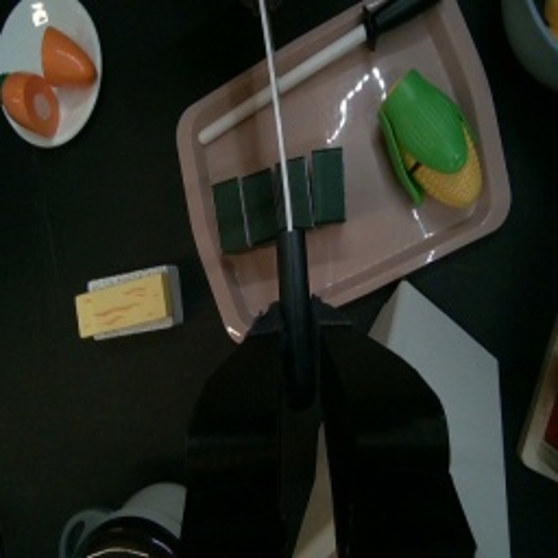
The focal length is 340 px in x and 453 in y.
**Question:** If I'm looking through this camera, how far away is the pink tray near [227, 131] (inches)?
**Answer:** Depth: 10.8 in.

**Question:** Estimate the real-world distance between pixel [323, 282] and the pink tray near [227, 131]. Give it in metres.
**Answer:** roughly 0.118 m

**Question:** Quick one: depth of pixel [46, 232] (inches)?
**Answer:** Looks like 11.9 in.

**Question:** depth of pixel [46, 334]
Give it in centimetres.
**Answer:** Close to 30.3 cm.

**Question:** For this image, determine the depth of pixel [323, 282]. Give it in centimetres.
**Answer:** Somewhere near 26.2 cm.

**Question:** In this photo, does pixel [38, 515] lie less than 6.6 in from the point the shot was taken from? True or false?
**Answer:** false

